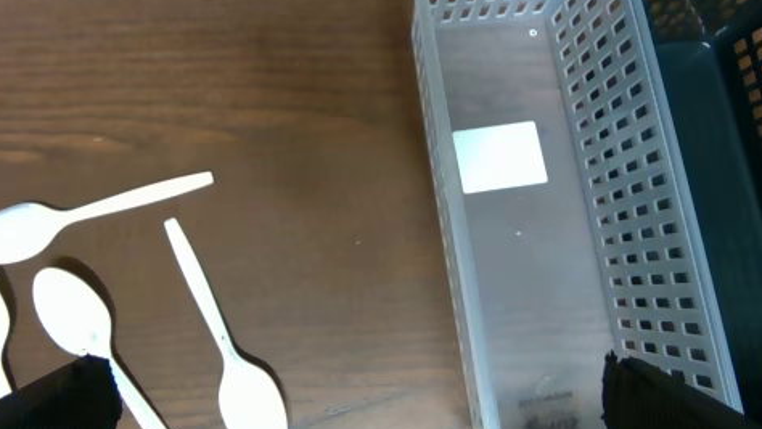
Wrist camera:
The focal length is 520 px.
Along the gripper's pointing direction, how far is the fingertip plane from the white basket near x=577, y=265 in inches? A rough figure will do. roughly 9 inches
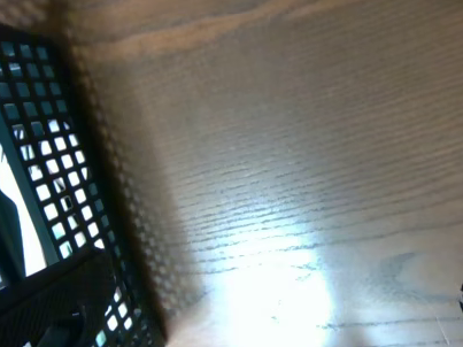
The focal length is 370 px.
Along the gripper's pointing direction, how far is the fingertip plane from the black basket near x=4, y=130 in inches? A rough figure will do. roughly 4 inches
